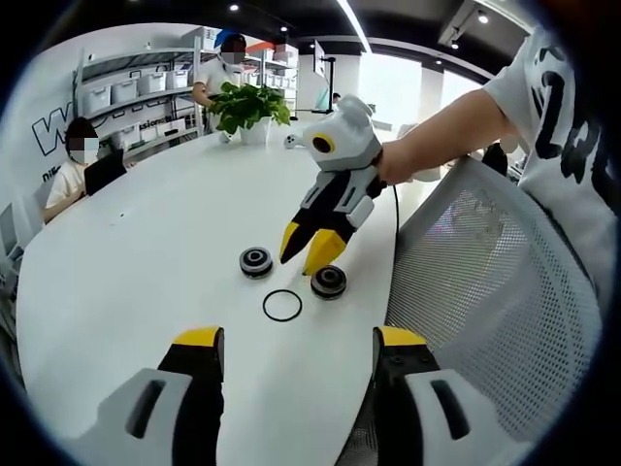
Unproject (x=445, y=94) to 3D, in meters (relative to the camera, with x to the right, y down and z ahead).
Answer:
(3.296, -3.389, 3.180)

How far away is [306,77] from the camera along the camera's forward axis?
4.01 m

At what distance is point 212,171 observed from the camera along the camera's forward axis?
55.9cm

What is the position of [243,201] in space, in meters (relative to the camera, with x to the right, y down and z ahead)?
(-0.134, -0.073, 0.408)

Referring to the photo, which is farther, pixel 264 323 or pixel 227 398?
pixel 264 323

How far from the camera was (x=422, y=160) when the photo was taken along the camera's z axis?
245 mm

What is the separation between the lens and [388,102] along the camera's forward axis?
154.94 inches

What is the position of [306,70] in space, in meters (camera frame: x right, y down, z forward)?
(-0.045, -4.190, 3.945)

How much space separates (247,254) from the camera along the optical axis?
25.5 centimetres

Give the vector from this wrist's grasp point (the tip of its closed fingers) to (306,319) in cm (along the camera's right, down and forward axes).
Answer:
(-0.5, 3.2, 9.6)

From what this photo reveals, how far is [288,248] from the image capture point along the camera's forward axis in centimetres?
23.0

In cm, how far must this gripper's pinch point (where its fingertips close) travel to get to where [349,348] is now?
9.7

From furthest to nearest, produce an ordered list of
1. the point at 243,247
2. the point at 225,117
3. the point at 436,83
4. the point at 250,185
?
the point at 436,83, the point at 225,117, the point at 250,185, the point at 243,247

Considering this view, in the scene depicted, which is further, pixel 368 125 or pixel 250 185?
pixel 250 185

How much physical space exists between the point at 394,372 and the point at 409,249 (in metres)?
0.28

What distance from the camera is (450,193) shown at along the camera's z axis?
257 millimetres

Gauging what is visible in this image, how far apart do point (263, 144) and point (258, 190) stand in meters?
0.49

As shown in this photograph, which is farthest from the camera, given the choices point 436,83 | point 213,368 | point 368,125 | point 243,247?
point 436,83

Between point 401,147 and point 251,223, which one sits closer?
point 401,147

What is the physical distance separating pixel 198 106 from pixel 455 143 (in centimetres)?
261.8

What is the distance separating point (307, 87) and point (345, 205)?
536.9 centimetres

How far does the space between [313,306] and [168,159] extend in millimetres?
909

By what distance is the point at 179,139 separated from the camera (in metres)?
2.15

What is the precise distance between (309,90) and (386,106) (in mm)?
1942

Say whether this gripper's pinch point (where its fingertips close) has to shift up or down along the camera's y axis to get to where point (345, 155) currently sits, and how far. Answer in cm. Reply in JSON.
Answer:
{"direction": "up", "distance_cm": 14.5}

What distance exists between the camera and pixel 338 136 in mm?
192

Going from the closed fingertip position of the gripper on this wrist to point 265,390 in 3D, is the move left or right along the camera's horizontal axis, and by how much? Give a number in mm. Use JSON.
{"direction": "left", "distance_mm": 42}
